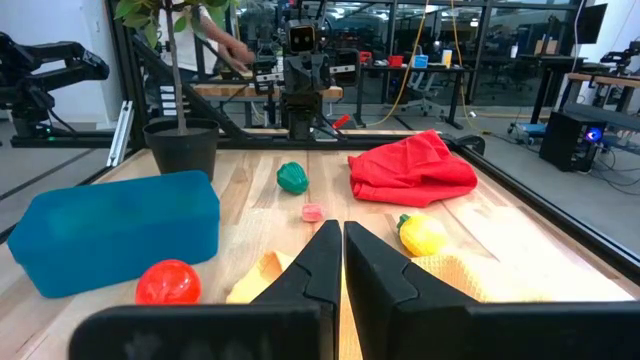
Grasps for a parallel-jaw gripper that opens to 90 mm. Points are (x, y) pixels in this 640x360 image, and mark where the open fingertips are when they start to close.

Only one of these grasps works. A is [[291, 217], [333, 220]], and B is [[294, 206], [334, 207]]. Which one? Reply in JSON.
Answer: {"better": "A", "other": "misses"}

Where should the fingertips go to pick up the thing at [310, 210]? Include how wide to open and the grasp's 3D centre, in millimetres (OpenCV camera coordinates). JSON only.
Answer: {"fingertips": [[290, 217], [334, 219]], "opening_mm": 61, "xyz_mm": [-7, 54, 453]}

